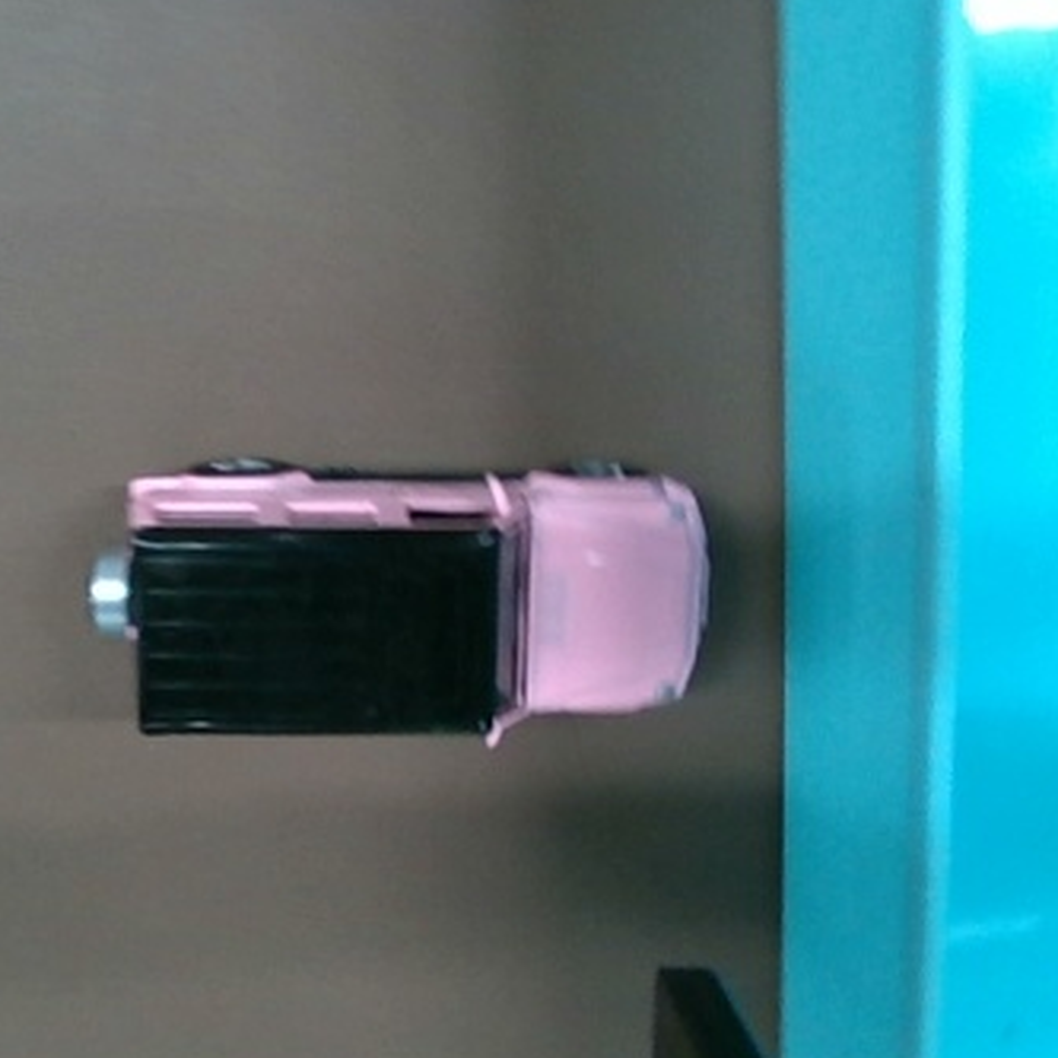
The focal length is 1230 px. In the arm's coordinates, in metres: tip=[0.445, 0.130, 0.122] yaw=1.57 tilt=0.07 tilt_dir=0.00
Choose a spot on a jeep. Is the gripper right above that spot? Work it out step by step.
Jeep: at (411, 602)
Going straight down, the gripper lands at: (332, 708)
Gap right in the image ≈ 0.017 m
Gap up in the image ≈ 0.034 m
Image right, in the arm's axes = (cos(yaw), sin(yaw)) = (cos(1.57), sin(1.57)) = (0.001, 1.000)
Image up, in the arm's axes = (-sin(yaw), cos(yaw)) = (-1.000, 0.001)
Move = gap right × image right + gap up × image up = 0.017 × (0.001, 1.000) + 0.034 × (-1.000, 0.001) = (-0.034, 0.017) m
New position = tip + move = (0.445, 0.130) + (-0.034, 0.017) = (0.411, 0.147) m
Length of the move = √((-0.034)² + 0.017²) = 0.038 m
Lined up (within 0.02 m)? 0.038 ≥ 0.02, so no
